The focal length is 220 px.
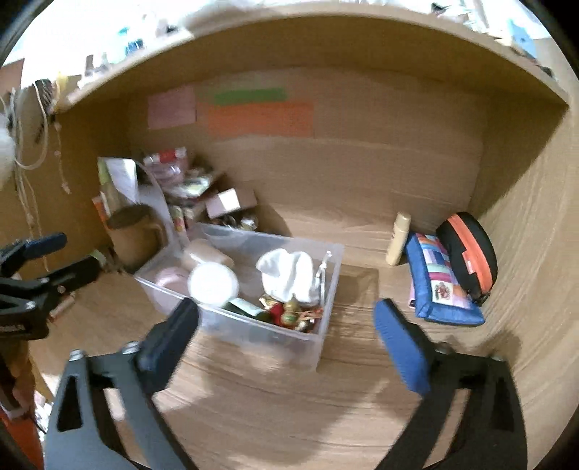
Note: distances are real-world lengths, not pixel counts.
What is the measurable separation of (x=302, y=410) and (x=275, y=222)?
34.9 cm

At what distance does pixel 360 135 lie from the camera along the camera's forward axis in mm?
330

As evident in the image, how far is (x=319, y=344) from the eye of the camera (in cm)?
18.8

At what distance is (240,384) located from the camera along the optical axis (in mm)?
212

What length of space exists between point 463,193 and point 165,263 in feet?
1.73

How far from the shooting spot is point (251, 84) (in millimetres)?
324

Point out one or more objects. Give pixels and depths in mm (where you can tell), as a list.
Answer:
- clear plastic bin [301, 346]
- black-orange case [470, 253]: 228 mm
- blue pouch [438, 286]: 249 mm
- white cloth [290, 275]: 274 mm
- cream bottle [398, 242]: 356 mm
- white round lid [212, 284]: 275 mm

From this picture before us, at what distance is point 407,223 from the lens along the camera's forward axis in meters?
0.33

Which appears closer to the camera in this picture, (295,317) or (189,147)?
(295,317)

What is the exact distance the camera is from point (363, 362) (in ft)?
0.76

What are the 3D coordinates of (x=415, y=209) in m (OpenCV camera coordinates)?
(0.239, -0.057, 0.363)

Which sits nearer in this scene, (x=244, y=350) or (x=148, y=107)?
(x=244, y=350)

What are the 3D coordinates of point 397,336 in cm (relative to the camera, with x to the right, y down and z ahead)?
(4.7, 4.0, 8.0)

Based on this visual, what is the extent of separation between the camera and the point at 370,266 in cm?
39.0

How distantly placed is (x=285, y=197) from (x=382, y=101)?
0.25 metres

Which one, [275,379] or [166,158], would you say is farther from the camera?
[166,158]

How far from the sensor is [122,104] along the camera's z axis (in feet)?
1.20

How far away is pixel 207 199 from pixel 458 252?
43.1 cm
